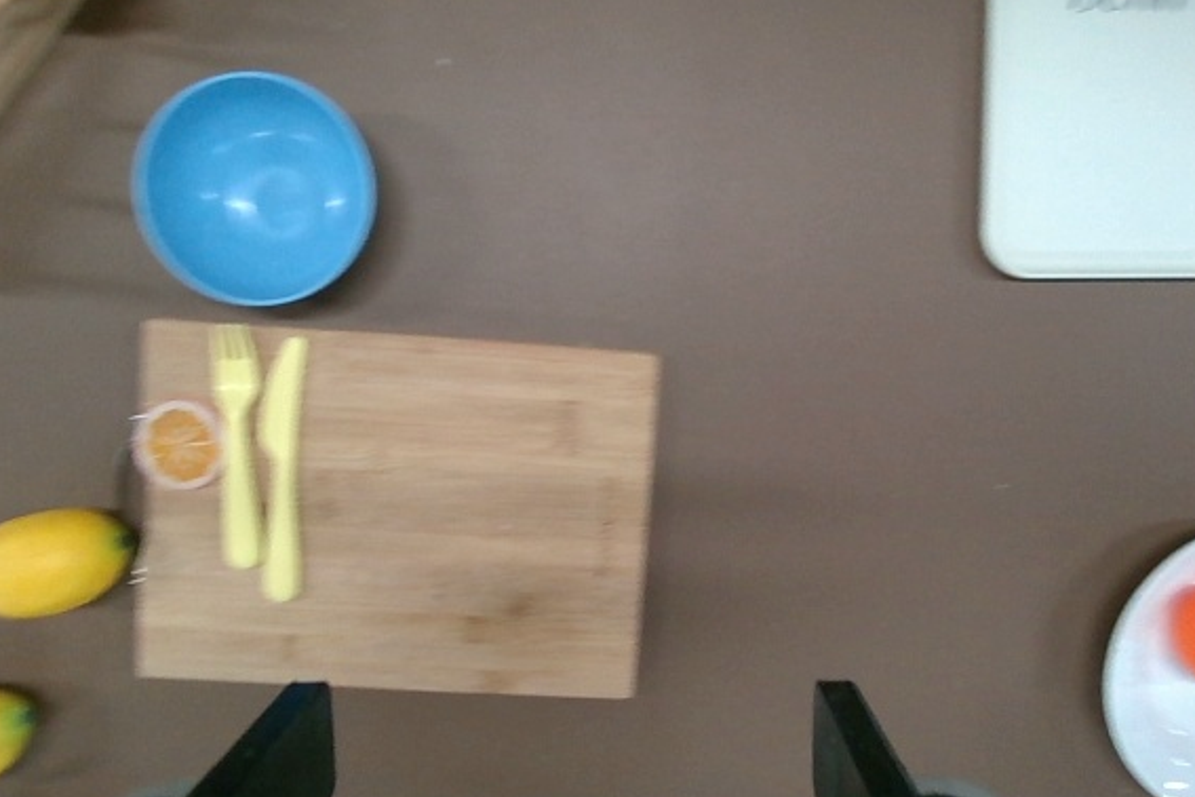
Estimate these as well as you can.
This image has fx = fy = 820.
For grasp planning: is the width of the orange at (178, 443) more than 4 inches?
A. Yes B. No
B
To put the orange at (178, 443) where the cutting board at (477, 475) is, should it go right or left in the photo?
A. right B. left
A
